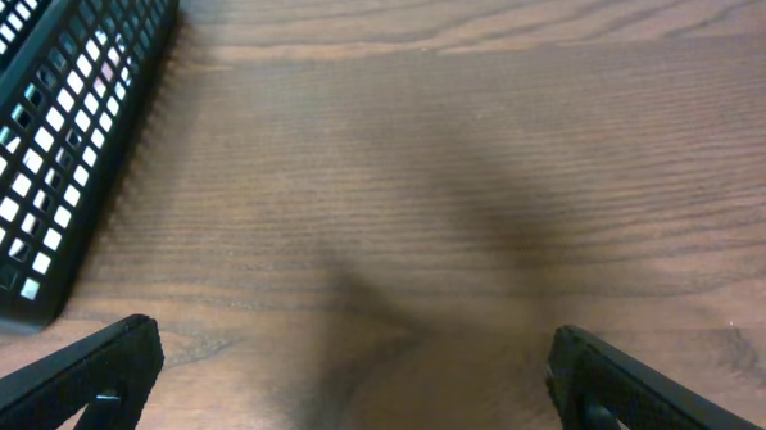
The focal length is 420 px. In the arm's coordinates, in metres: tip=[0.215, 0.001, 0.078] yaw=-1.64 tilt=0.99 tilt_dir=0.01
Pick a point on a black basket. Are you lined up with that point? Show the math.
Black basket: pixel (57, 41)
Where the gripper would land if lowered straight down: (376, 401)
Offset right in the picture ≈ -0.140 m
Offset up in the picture ≈ 0.143 m
Picture right, in the arm's axes = (cos(yaw), sin(yaw)) = (cos(-1.64), sin(-1.64)) = (-0.069, -0.998)
Picture up, in the arm's axes = (-sin(yaw), cos(yaw)) = (0.998, -0.069)
Move = offset right × picture right + offset up × picture up = -0.140 × (-0.069, -0.998) + 0.143 × (0.998, -0.069) = (0.152, 0.130) m
New position = tip + move = (0.215, 0.001) + (0.152, 0.130) = (0.367, 0.131) m
Distance to move = √(0.152² + 0.130²) = 0.200 m
Lined up (within 0.02 m)? 0.200 ≥ 0.02, so no
